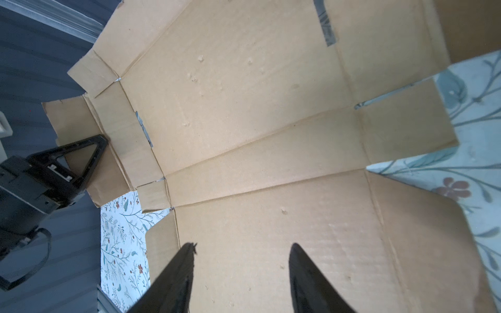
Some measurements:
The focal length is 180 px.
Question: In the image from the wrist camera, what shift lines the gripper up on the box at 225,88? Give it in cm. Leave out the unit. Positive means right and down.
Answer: -1.5, -6.0

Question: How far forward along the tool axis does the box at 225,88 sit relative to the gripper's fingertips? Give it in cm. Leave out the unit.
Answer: 13.7

